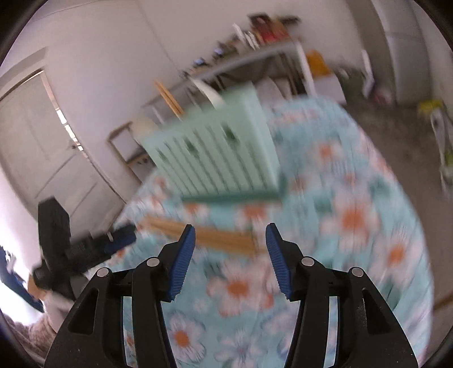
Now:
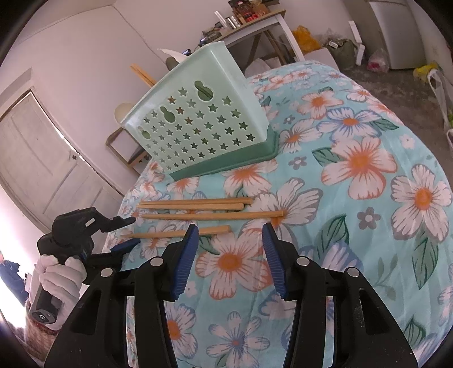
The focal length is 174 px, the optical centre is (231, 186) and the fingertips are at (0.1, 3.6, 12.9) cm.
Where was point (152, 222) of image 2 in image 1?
[159, 241]
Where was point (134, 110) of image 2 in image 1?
[155, 132]
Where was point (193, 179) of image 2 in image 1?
[202, 205]
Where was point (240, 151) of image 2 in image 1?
[250, 188]
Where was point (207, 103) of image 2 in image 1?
[228, 142]
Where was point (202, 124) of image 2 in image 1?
[220, 159]
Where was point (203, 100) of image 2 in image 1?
[225, 139]
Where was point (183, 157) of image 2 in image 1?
[195, 183]
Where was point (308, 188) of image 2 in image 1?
[307, 235]
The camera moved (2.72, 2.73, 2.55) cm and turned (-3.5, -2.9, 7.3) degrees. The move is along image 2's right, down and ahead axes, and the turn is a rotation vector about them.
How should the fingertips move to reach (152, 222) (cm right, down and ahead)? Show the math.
Same point in image 1: (159, 241)
Lens distortion: significant, but it mostly cancels in the depth
Corrected for the turn = (159, 241) rotated by (3.5, 2.9, -7.3) degrees = (177, 236)
Disparity in x = 177 - 152 = 25 px
Pixels from centre = 177 - 231 = -54 px
Depth = (focal length × move right - pixels from centre × move ahead) / disparity = (174 × 2.72 - (-54) × 2.55) / 25 = (473.28 - (-137.7)) / 25 = 610.98 / 25 = 24.4 cm
Right of the camera ≈ -12.1 cm
Down from the camera ≈ 5.6 cm
Offset = (right, down, depth) - fingertips = (-12.1, 5.6, 24.4) - (0.1, 3.6, 12.9) = (-12.2, 2.0, 11.5) cm
Between the fingers? no
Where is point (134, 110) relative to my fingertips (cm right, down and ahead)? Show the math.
Same point in image 1: (155, 132)
Lens distortion: too large to triangulate
Depth ≈ 19.1 cm
Right of the camera ≈ -12.9 cm
Down from the camera ≈ -10.1 cm
Offset = (right, down, depth) - fingertips = (-12.9, -10.1, 19.1) - (0.1, 3.6, 12.9) = (-13.0, -13.7, 6.2) cm
Between the fingers? no
